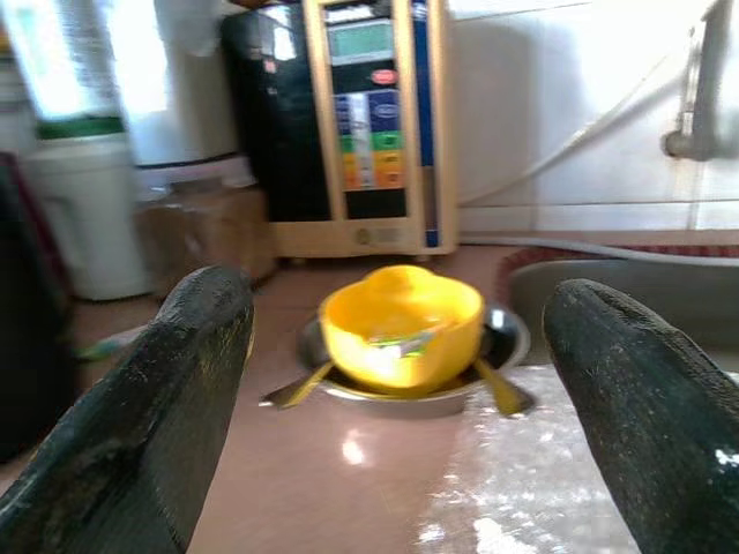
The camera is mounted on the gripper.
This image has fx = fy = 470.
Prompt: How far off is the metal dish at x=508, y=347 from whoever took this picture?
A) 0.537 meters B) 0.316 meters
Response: B) 0.316 meters

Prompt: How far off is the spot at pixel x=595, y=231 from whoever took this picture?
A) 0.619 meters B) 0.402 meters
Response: A) 0.619 meters

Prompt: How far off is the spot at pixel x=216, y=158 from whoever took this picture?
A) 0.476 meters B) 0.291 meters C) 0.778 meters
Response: A) 0.476 meters

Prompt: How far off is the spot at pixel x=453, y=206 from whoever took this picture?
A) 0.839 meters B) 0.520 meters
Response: B) 0.520 meters

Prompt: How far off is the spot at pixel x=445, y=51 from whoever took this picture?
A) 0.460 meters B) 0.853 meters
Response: A) 0.460 meters

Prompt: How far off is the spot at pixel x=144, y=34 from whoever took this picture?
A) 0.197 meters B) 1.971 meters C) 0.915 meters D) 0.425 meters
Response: D) 0.425 meters

